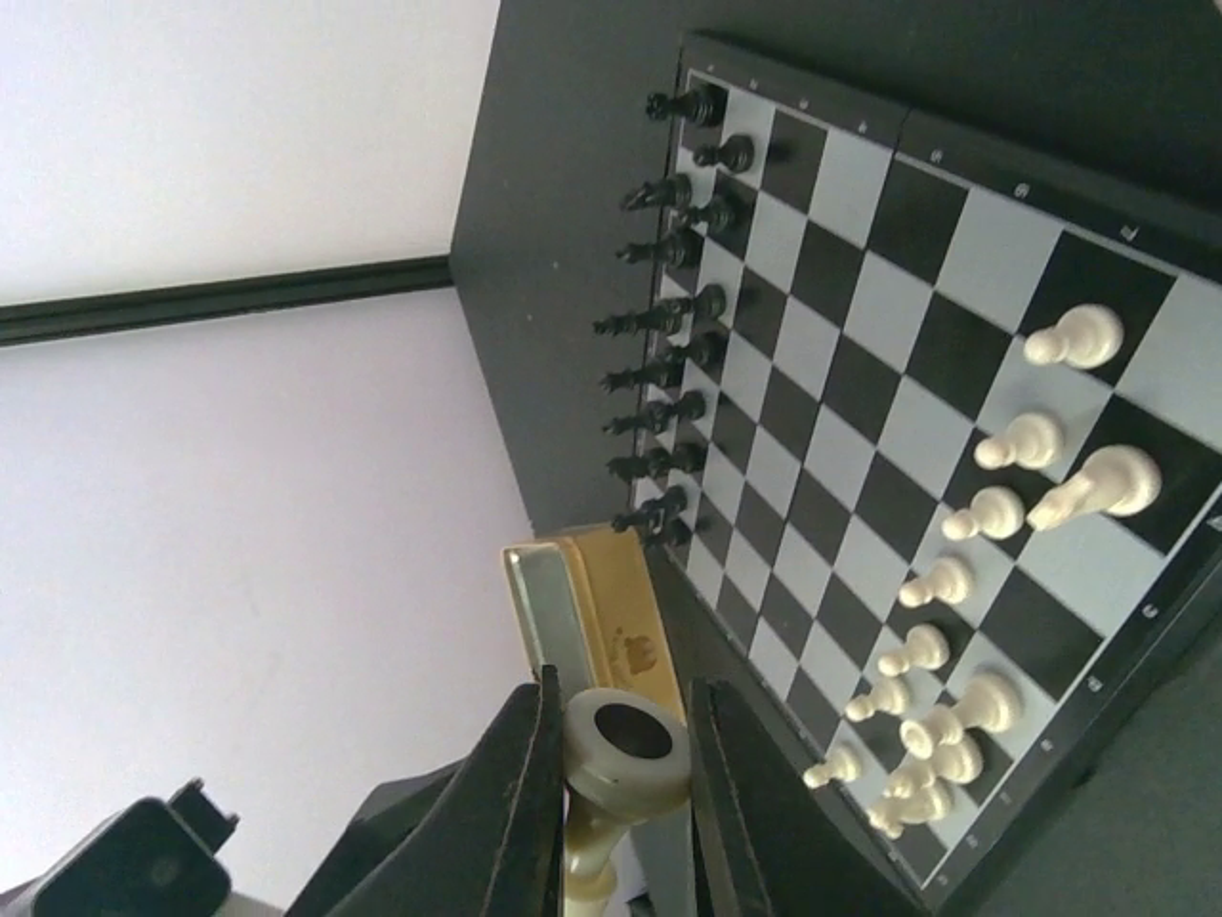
Between the board near (888, 268) and the white pawn near (1089, 335), the one lying at greater depth is the board.
To grasp the white pawn near (1089, 335), the gripper must open about 0.6 inches.
The Euclidean distance from the white pawn near (1089, 335) to the board near (888, 268) measures 3.0 inches.
